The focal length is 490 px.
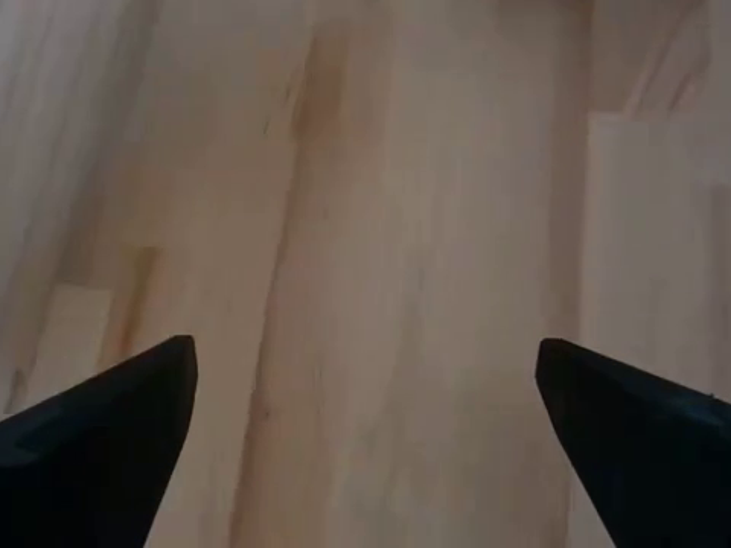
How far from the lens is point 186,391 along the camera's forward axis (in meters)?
0.096

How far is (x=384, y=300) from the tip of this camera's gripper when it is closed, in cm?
11.8

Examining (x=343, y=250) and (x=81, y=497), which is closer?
(x=81, y=497)

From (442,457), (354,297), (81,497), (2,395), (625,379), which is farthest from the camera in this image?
(2,395)

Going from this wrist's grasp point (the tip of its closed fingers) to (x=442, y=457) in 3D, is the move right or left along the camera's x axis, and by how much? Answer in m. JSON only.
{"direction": "right", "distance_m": 0.029}

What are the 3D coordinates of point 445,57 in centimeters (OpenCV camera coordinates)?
(4.0, -11.1, 25.5)

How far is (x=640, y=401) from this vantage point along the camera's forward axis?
0.264ft

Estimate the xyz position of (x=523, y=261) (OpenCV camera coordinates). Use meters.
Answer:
(0.068, -0.006, 0.220)

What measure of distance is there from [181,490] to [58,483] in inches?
7.41

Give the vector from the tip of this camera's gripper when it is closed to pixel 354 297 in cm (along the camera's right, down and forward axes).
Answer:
(-0.8, -0.9, 12.1)

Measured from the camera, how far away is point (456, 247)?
22.8 centimetres

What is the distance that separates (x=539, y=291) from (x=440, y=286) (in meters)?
0.042

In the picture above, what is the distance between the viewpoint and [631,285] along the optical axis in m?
0.209

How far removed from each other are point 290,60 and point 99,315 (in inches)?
6.91

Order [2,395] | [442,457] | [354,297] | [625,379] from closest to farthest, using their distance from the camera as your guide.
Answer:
[625,379] < [442,457] < [354,297] < [2,395]

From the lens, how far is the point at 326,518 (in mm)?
208

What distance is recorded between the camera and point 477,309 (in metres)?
0.219

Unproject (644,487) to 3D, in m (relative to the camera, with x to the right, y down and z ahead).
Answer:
(0.044, 0.034, 0.080)

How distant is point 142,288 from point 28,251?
0.087 metres

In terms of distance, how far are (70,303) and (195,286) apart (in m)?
0.078

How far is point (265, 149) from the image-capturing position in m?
0.262

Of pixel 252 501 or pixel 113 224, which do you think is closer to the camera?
pixel 252 501

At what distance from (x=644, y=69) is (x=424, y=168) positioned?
10.8 cm

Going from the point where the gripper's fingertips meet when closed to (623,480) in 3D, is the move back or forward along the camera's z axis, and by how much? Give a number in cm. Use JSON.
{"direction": "back", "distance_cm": 2.6}

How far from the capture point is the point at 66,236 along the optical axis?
0.902 ft

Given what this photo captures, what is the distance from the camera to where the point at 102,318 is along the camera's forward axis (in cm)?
25.5

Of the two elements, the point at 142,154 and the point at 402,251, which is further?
the point at 142,154
